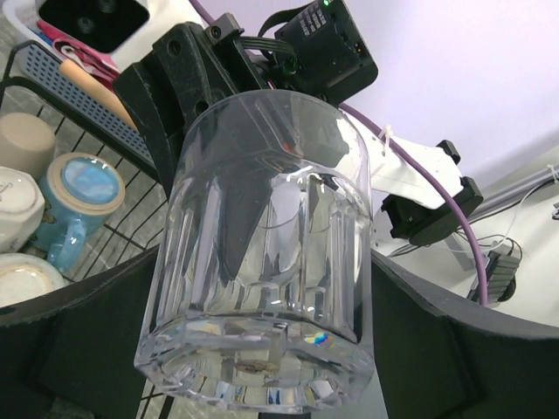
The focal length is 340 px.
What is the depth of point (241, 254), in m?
0.092
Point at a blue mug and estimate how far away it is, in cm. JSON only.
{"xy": [82, 188], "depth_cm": 37.9}
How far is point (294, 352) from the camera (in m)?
0.086
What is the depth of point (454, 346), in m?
0.068
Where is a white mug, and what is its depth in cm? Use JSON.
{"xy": [22, 201], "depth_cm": 33.0}
